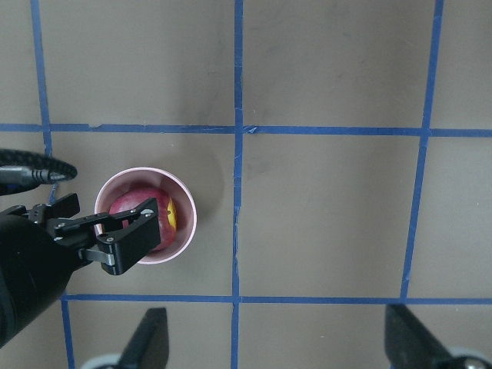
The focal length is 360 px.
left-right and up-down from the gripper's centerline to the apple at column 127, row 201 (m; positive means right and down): -0.153, -0.013
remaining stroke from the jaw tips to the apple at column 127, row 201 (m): 0.254
